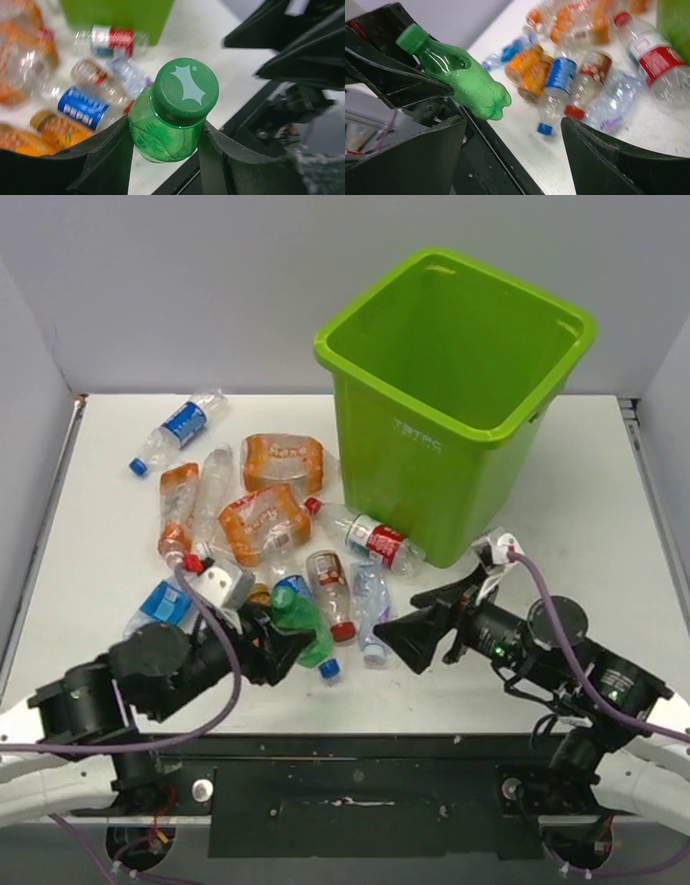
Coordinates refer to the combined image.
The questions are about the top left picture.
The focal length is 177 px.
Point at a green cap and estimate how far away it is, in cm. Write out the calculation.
Location: (185, 92)
Edge pixels: (155, 78), (213, 106)
Span in the image = √((213 - 155)² + (106 - 78)²) = 64 px
Actual span ≈ 2.7 cm
Depth = focal length · actual span / span in the image = 177 · 2.7 / 64 = 7.5 cm
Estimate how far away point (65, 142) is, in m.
0.272
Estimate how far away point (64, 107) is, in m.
0.303
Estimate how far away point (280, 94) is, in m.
0.560
